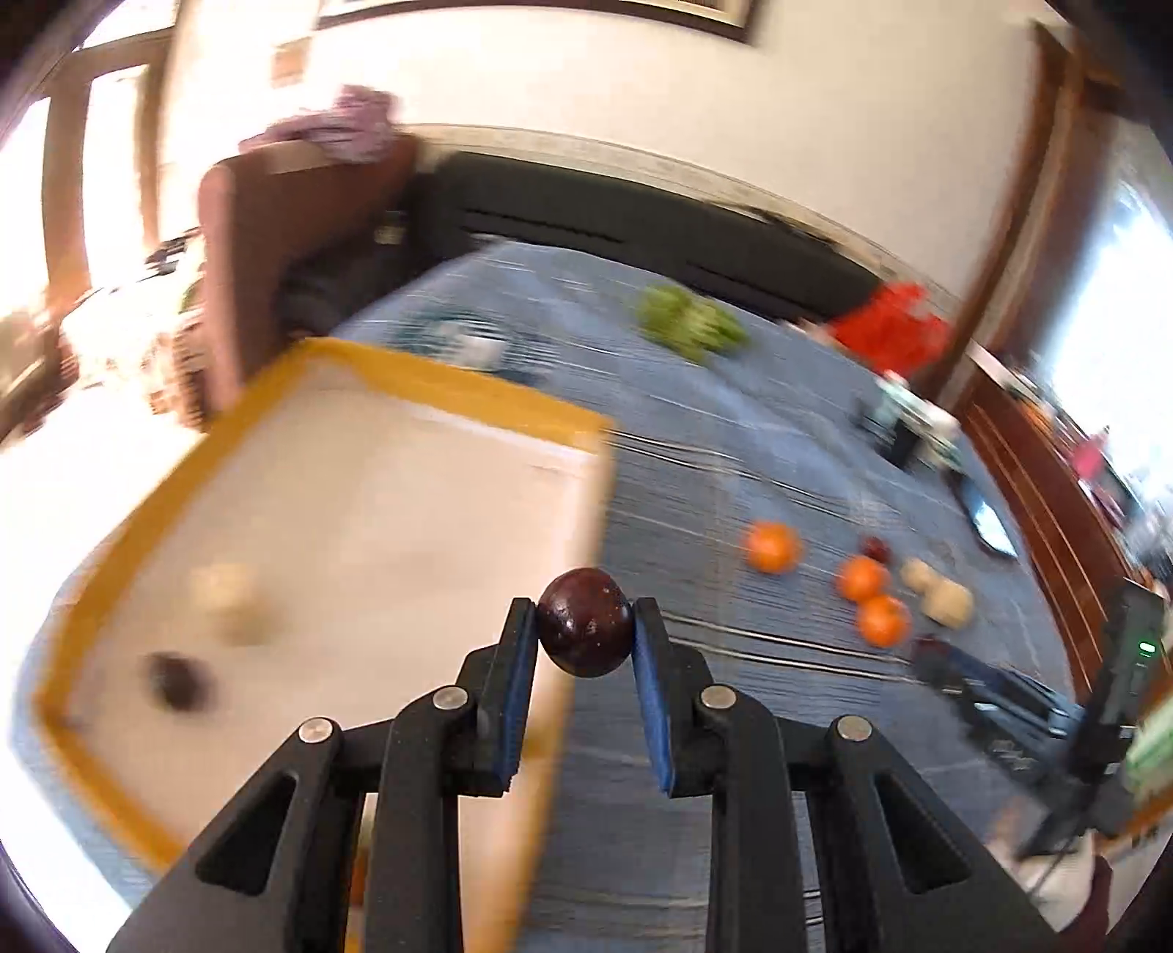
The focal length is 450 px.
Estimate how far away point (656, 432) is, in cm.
36.1
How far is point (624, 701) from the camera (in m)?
0.201
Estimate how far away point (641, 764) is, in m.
0.178
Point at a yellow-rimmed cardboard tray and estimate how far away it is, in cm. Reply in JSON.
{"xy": [388, 494], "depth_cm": 25.0}
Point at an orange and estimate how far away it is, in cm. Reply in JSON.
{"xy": [771, 544], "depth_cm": 27.4}
